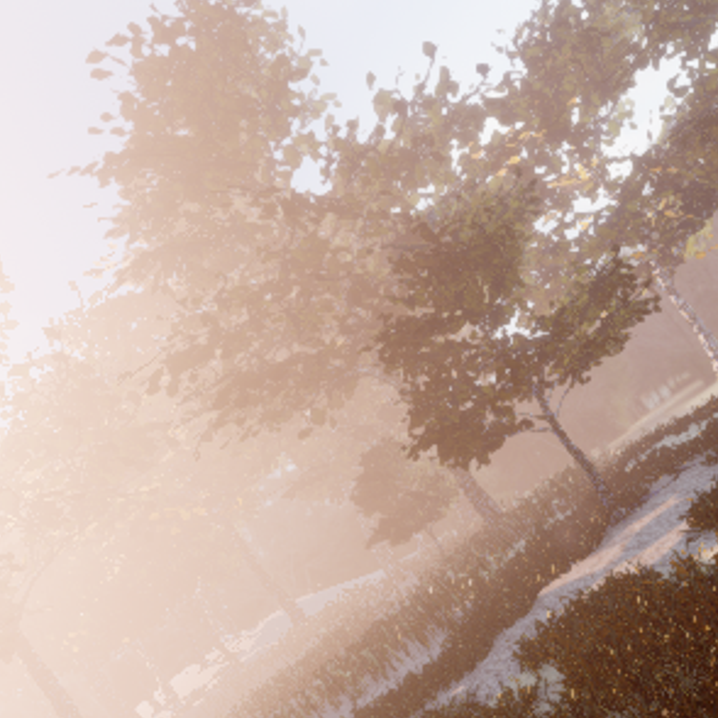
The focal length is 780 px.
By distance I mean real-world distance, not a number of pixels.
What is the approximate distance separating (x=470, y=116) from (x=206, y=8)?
1160 centimetres

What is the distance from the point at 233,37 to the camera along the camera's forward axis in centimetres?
3581

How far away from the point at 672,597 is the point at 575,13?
113ft

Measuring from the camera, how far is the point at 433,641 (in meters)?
21.5

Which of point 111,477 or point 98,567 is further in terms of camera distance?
point 98,567

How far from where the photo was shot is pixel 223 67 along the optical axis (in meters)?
35.9

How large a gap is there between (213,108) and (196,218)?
4.48 m

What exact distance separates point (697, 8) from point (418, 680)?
99.9 feet

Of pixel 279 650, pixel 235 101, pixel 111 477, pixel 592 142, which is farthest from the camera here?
pixel 279 650

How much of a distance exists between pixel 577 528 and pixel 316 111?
26.2m

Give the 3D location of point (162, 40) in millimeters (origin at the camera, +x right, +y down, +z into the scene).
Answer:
(-7798, -12333, 33945)

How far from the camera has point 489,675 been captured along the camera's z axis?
13.4 meters

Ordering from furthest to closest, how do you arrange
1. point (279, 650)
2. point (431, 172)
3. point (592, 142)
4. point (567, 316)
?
point (279, 650)
point (592, 142)
point (431, 172)
point (567, 316)

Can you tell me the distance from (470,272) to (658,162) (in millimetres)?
20203

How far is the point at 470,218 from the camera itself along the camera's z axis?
21.6 meters

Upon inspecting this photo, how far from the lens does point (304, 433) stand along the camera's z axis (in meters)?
36.1

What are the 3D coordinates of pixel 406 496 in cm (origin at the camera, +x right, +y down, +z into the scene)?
(270, 785, 4285)

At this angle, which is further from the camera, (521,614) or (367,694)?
(367,694)

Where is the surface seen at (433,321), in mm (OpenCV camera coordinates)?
(1769, -763, 18718)

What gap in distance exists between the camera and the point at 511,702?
10207 millimetres

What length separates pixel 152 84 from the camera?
3548 cm

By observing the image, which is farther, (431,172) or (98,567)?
(98,567)

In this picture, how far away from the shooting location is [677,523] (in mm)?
14638
